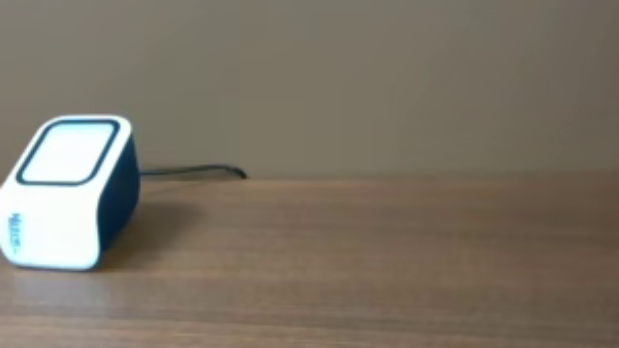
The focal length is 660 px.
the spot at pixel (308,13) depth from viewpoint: 58.2 centimeters
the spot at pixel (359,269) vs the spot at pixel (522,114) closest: the spot at pixel (359,269)
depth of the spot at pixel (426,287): 46.2 centimeters
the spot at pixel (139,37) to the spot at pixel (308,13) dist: 15.7 centimeters
